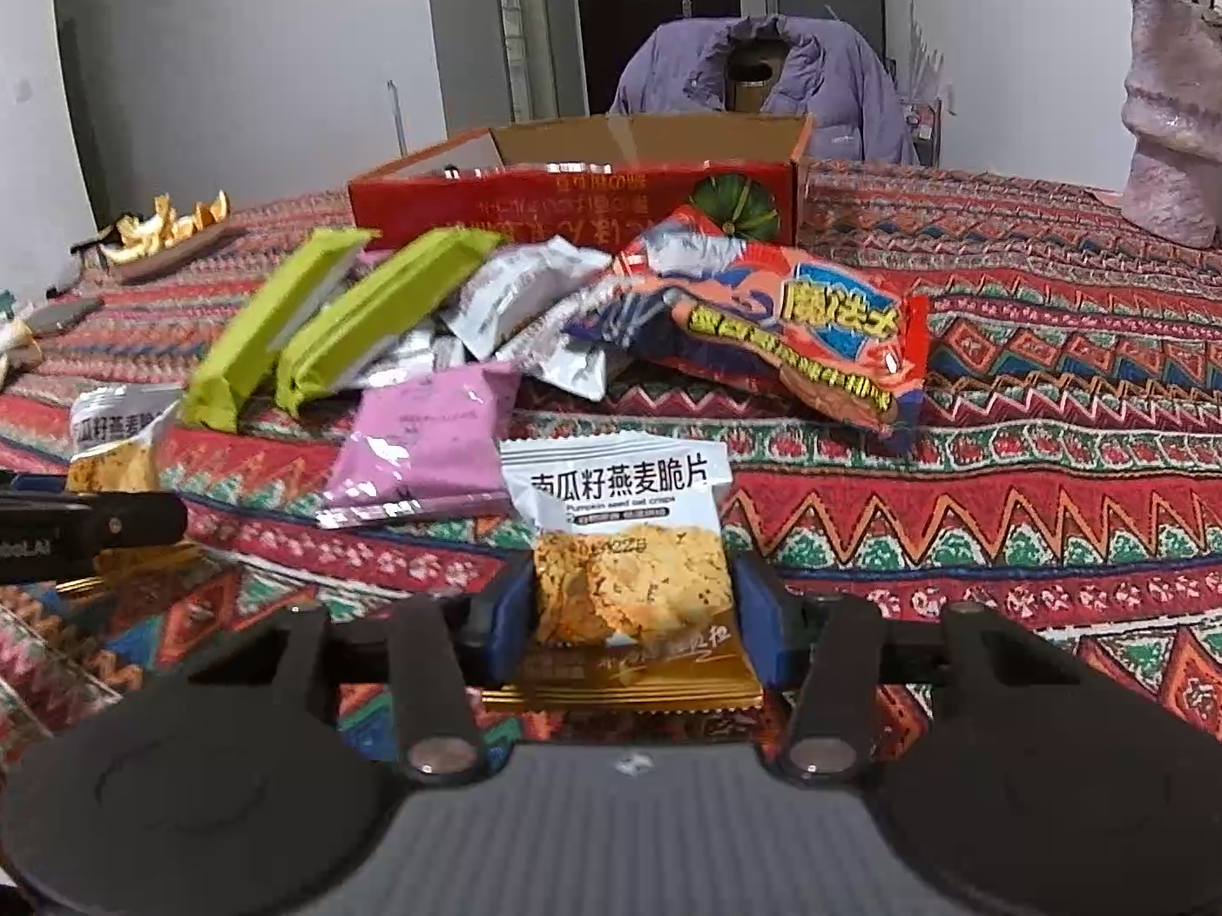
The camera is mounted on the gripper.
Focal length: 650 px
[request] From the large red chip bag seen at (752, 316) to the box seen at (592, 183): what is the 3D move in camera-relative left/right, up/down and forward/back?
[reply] left 0.075 m, up 0.101 m and forward 0.117 m
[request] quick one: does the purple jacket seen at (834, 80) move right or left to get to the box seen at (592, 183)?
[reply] left
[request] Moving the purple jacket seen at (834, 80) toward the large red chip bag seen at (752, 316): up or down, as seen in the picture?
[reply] down
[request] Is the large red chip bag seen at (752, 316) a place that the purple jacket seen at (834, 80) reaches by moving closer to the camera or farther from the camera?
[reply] closer
